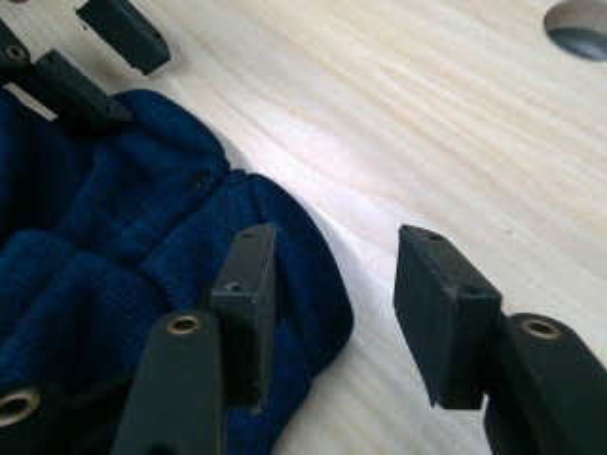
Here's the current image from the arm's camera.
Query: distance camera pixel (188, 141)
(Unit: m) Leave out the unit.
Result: 0.183
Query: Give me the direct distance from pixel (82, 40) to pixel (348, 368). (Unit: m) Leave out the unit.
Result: 0.244
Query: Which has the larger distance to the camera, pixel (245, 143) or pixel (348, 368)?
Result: pixel (245, 143)
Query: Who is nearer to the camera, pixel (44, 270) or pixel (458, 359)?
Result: pixel (458, 359)
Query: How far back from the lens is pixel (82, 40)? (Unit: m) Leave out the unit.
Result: 0.247
